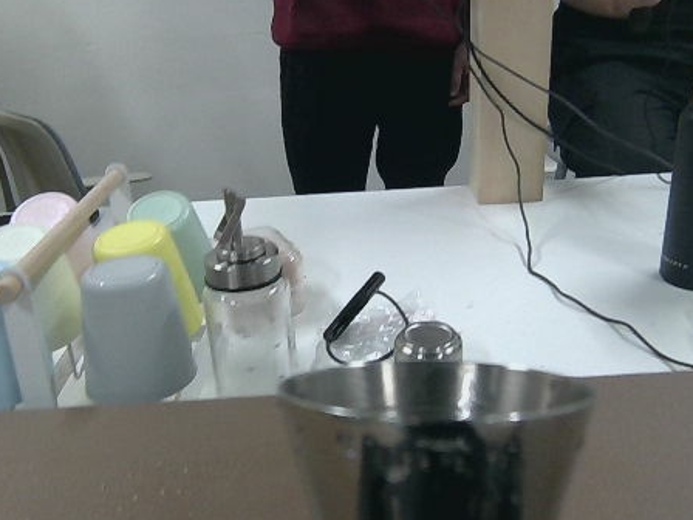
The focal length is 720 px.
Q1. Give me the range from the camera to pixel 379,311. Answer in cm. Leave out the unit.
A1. 71.7

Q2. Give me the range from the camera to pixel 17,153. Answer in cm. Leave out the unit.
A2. 123.0

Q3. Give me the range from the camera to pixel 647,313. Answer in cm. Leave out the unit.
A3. 70.8

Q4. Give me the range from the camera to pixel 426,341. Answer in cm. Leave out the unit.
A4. 57.9

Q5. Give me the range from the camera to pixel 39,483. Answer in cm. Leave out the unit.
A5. 37.3

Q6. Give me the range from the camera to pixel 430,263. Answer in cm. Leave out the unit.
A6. 84.0

